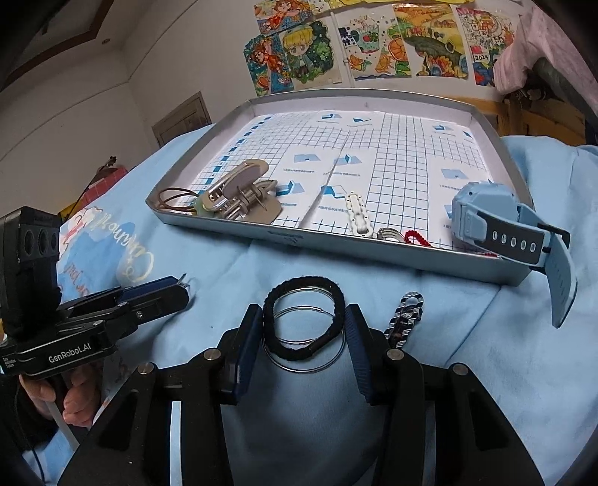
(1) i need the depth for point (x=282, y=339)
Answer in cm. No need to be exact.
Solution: 12
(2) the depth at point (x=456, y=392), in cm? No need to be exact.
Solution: 5
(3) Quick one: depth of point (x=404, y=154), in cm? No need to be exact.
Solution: 19
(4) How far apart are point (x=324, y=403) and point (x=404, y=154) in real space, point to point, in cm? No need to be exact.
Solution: 21
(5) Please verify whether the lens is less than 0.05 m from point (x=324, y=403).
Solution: no
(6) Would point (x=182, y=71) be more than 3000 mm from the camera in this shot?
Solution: no
